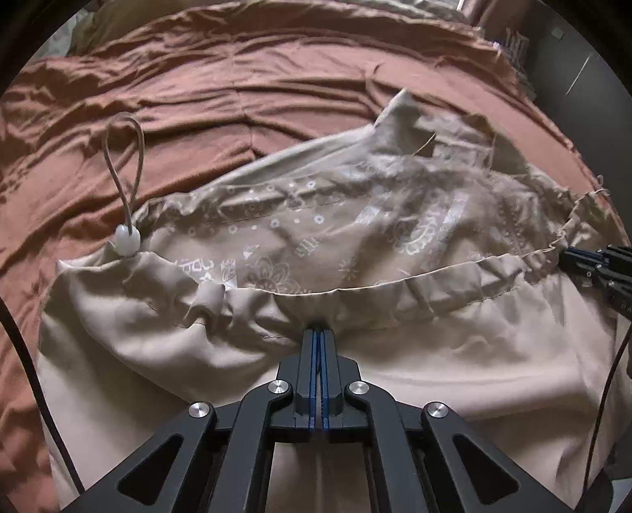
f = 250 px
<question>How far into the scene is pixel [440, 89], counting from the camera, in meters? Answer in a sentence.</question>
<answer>The camera is separated from pixel [440, 89] by 0.292 m.</answer>
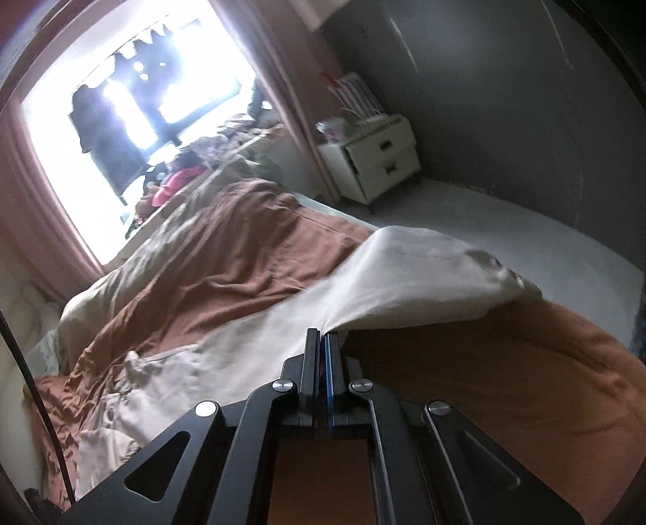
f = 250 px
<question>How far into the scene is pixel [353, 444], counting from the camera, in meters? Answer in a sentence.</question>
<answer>The camera is separated from pixel [353, 444] by 0.157 m.</answer>
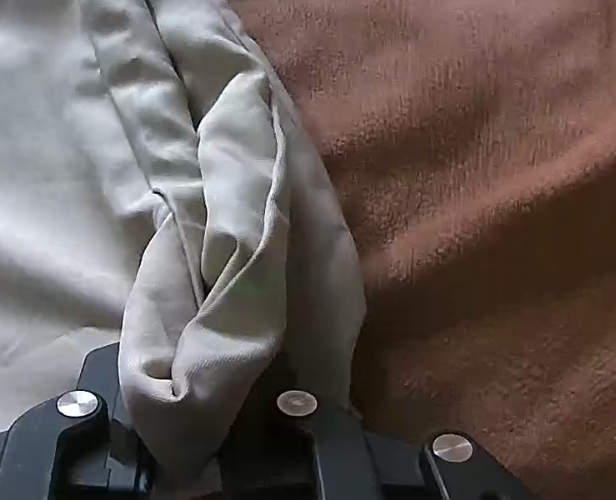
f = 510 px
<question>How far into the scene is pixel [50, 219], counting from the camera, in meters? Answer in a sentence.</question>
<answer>The camera is separated from pixel [50, 219] by 0.159 m.</answer>
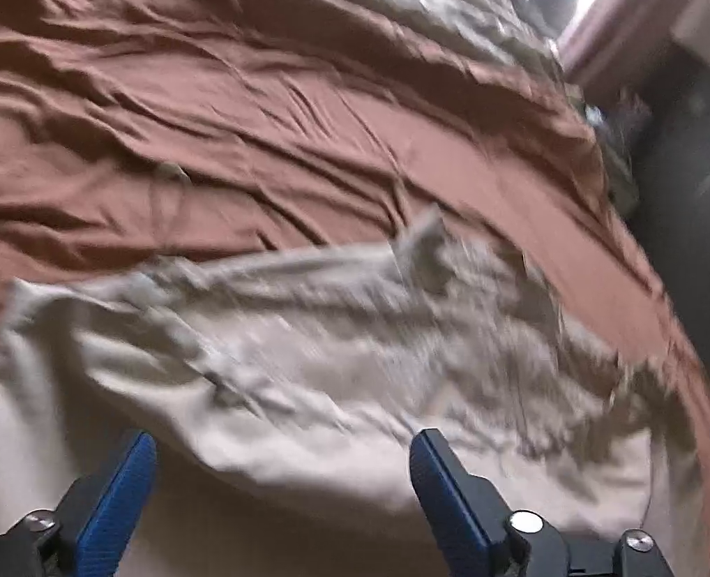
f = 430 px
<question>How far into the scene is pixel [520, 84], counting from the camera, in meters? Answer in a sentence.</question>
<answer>The camera is separated from pixel [520, 84] by 0.817 m.</answer>
